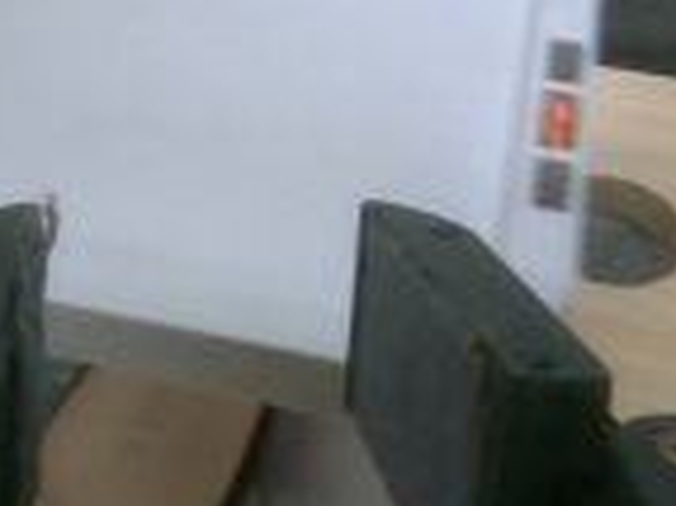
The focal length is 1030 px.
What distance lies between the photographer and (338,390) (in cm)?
11.6

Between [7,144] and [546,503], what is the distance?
4.30 inches

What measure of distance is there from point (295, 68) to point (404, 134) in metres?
0.024

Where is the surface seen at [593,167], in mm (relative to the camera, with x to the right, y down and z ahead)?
(86, -30, 387)

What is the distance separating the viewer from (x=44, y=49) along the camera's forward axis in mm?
173

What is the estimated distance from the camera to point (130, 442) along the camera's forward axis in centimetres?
24.5

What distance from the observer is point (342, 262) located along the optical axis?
0.438 ft

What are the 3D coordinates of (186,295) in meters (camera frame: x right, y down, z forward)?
(-0.019, 0.005, 0.125)

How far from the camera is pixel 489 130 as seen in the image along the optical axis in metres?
0.161

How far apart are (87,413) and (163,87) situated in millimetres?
111

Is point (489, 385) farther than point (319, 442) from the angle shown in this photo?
No

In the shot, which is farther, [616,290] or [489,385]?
[616,290]

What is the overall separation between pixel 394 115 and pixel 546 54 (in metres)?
0.028

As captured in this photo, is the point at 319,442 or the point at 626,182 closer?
the point at 319,442

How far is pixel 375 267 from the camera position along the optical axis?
10.1 cm

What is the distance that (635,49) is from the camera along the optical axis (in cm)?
139.5

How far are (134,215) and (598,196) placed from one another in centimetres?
27.0

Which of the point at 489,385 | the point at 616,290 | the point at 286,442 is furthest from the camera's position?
the point at 616,290

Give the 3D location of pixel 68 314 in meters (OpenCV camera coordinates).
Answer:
(-0.032, 0.007, 0.120)

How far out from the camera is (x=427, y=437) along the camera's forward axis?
0.291 feet

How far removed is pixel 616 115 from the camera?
1.324ft

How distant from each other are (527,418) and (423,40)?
4.34 inches

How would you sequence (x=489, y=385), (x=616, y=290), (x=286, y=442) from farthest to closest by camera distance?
(x=616, y=290)
(x=286, y=442)
(x=489, y=385)
